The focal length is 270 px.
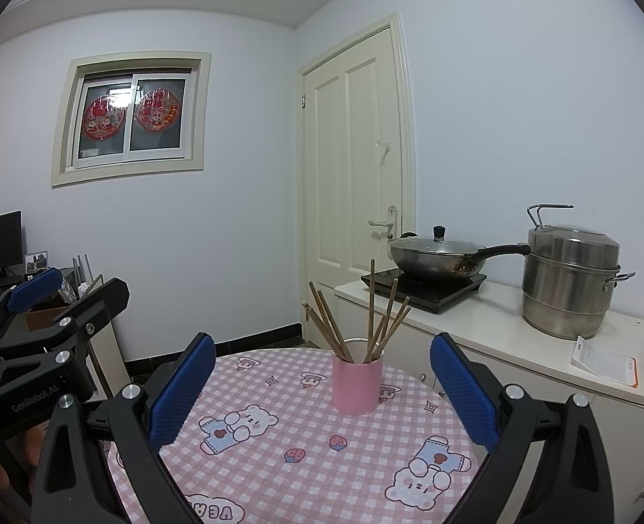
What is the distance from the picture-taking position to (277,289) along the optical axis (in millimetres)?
1944

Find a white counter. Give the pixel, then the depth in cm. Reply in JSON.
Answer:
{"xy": [498, 323], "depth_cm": 53.9}

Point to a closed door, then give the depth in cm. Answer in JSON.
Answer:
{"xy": [353, 183], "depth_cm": 142.6}

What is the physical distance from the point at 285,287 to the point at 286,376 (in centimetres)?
148.9

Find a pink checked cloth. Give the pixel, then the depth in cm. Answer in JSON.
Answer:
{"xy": [305, 455], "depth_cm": 31.1}

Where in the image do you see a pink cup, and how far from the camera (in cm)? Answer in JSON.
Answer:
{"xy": [357, 386], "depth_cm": 38.1}

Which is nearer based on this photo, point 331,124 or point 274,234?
point 331,124

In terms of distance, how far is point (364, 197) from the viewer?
137.1 cm

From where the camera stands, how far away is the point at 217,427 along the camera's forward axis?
1.153 feet

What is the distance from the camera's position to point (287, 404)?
0.42 meters

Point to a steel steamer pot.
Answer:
[570, 279]

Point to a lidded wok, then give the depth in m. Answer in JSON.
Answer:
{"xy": [436, 258], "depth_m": 0.670}

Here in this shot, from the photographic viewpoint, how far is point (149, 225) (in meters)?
1.38

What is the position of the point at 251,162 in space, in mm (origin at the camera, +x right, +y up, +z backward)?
(-473, 659, -1682)

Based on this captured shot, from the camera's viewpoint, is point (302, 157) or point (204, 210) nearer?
point (204, 210)

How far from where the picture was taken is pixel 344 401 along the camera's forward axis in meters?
0.40

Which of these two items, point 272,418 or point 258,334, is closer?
point 272,418

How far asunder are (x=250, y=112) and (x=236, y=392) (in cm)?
174.4

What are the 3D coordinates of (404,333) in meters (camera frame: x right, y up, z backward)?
(0.205, -0.178, -0.633)

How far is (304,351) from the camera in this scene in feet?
1.98

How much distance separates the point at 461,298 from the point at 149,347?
177.4 centimetres

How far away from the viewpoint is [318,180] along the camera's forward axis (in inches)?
66.63

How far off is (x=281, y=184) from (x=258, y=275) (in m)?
0.65
